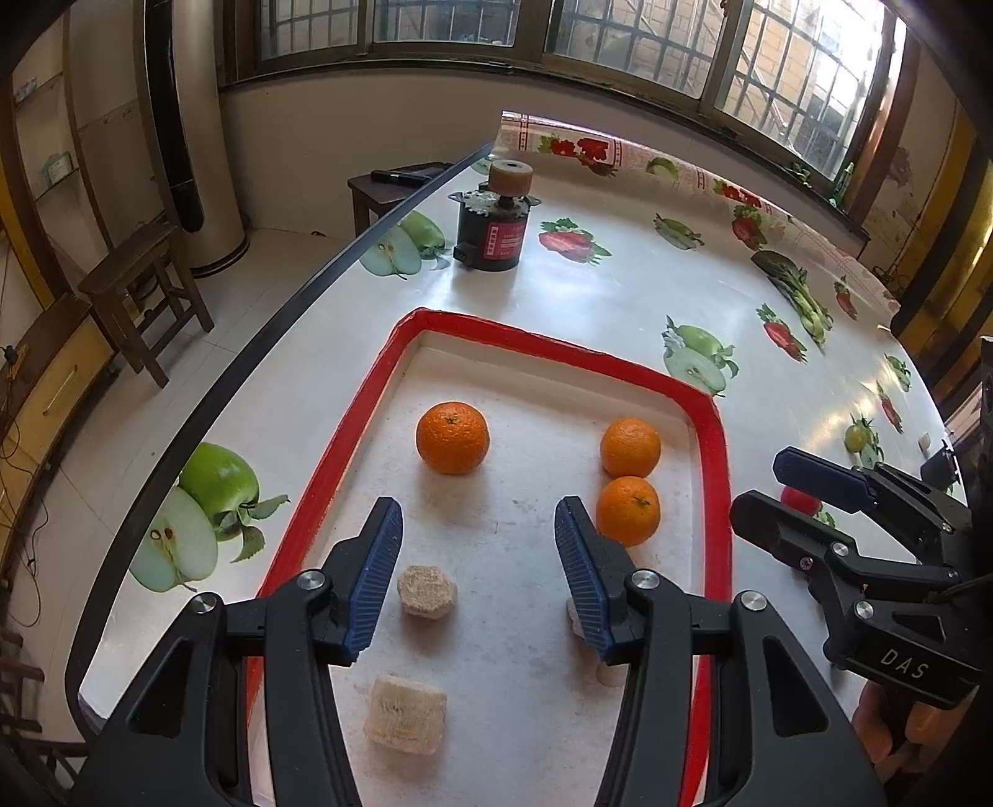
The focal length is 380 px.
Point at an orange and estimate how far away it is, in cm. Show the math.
Location: (453, 435)
Opposite edges: (416, 437), (489, 437)
Size in pixels = 489 - 416 = 73 px
Physical size ≈ 3.5 cm
Distance from the camera = focal length × physical size / size in pixels = 380 × 3.5 / 73 = 18.2 cm
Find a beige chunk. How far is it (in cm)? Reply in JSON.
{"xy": [404, 718], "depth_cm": 10.5}
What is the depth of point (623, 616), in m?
0.069
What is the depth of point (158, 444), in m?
0.940
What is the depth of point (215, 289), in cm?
138.0
